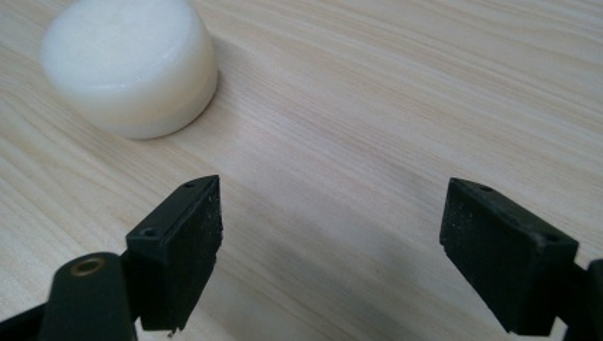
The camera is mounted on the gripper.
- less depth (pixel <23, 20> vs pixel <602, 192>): pixel <602, 192>
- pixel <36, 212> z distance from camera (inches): 5.1
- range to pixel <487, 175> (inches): 5.2
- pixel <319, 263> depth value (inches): 4.7
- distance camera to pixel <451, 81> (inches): 6.0
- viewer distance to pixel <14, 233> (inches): 5.0
